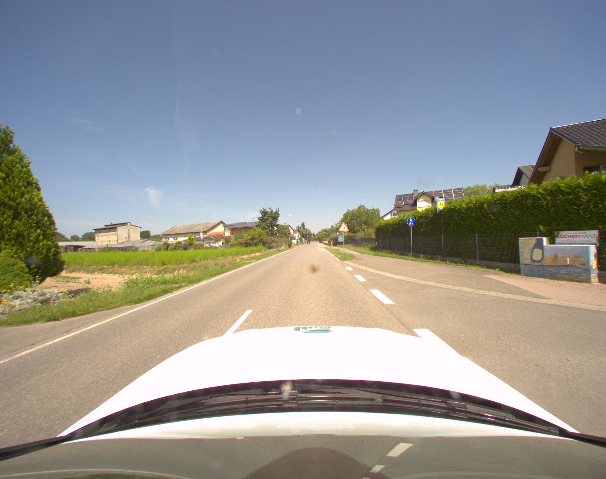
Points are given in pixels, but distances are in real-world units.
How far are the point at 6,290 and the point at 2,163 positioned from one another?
4.94m

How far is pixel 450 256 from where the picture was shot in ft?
42.3

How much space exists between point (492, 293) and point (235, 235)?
61.1m

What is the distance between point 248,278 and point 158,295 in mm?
3371

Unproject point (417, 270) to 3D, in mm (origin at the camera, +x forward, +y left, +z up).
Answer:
(10372, -5197, -1387)

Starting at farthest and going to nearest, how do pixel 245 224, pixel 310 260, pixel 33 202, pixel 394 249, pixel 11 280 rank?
pixel 245 224 > pixel 394 249 > pixel 310 260 > pixel 33 202 > pixel 11 280

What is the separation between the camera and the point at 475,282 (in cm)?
739

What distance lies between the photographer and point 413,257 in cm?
1575

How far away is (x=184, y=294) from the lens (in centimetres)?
732

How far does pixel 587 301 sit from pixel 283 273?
9.31m

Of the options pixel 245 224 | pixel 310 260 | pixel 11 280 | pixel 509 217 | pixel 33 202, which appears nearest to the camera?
pixel 11 280

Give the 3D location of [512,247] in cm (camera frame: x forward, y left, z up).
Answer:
(928, -861, -34)

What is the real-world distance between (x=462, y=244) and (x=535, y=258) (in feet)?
12.1

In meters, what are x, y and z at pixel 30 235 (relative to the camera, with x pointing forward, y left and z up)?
(7.97, 9.06, 0.12)

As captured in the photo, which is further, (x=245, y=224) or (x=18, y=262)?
(x=245, y=224)

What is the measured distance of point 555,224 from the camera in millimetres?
7848

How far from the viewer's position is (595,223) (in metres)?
6.88

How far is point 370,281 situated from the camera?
27.6 feet

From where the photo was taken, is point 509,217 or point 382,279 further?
point 509,217

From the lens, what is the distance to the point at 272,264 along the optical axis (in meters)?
15.4

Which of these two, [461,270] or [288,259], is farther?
[288,259]

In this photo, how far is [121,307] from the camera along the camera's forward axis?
6199 mm

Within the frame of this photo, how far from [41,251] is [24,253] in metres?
0.49
